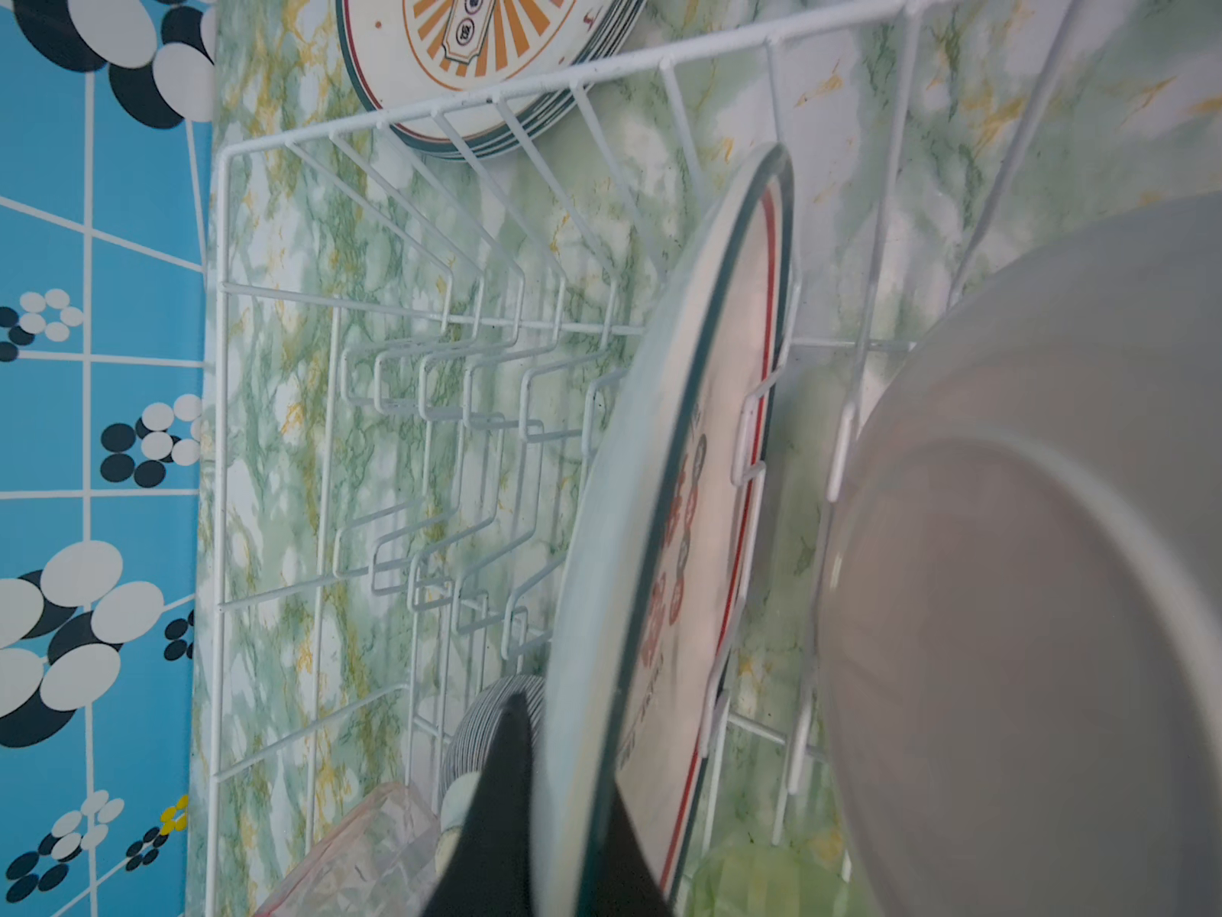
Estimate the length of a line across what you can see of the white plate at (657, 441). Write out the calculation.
True size ≈ 9.6 cm
Edge pixels: (597, 875), (733, 175)
Size in the image = √((733 - 597)² + (875 - 175)²) = 713 px
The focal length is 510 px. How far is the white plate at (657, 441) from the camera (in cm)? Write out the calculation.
Distance from the camera = focal length · true size / size in the image = 510 · 9.6 / 713 = 6.9 cm
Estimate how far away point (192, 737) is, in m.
0.52
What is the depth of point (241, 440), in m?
0.44
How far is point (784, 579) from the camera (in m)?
0.22
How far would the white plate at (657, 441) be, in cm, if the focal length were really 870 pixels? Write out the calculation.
Distance from the camera = focal length · true size / size in the image = 870 · 9.6 / 713 = 11.7 cm
